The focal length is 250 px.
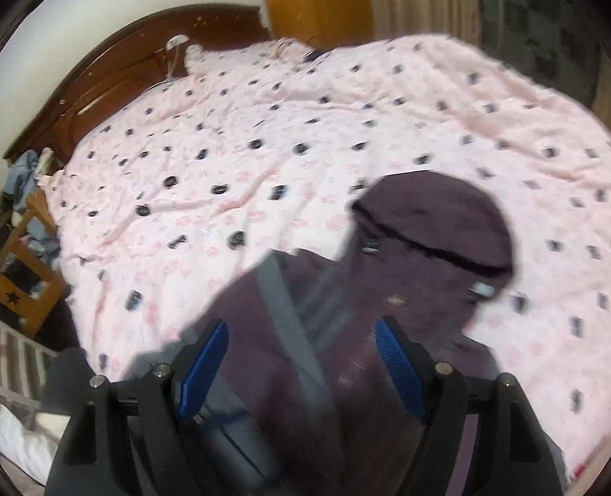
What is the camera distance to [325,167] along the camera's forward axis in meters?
0.416

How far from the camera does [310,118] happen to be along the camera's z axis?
56.6cm

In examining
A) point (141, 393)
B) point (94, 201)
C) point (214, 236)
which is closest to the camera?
point (141, 393)

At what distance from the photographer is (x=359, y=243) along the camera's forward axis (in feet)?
0.930

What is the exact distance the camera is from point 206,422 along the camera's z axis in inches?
7.14

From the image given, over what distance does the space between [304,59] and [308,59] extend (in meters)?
0.024

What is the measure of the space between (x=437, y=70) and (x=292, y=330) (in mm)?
701

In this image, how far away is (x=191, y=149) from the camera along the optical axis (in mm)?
551

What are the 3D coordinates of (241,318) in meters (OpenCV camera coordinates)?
(-0.067, 0.075, 0.244)

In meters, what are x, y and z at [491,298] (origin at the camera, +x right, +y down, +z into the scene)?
(0.217, 0.056, 0.221)

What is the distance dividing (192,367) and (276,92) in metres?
0.782

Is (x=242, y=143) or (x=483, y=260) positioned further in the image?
(x=242, y=143)

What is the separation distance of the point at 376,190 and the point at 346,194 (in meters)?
0.060

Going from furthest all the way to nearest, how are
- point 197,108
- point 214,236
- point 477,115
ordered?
1. point 197,108
2. point 477,115
3. point 214,236

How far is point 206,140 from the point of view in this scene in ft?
1.863

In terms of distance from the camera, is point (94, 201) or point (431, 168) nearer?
point (431, 168)

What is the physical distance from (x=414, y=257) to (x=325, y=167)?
23.2 centimetres

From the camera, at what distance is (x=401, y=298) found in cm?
23.0

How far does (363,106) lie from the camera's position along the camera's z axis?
22.30 inches

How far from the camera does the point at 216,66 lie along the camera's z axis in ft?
2.956

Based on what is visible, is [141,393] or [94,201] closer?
[141,393]

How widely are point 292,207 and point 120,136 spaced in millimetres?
841

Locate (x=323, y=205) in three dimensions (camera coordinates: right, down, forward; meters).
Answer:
(0.027, -0.063, 0.361)
